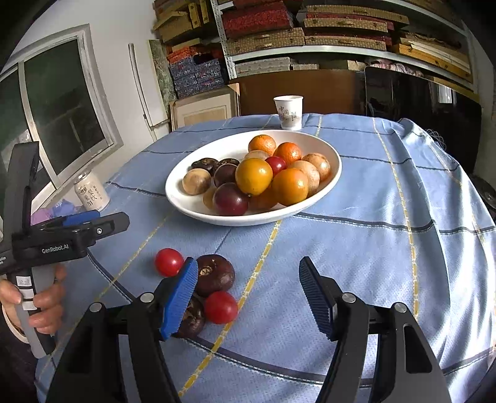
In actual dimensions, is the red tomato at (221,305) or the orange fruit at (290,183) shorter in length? red tomato
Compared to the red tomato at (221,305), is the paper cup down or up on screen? up
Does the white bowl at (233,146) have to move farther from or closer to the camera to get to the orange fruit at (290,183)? closer
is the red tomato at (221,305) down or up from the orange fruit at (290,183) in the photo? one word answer down
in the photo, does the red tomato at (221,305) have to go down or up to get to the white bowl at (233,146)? up
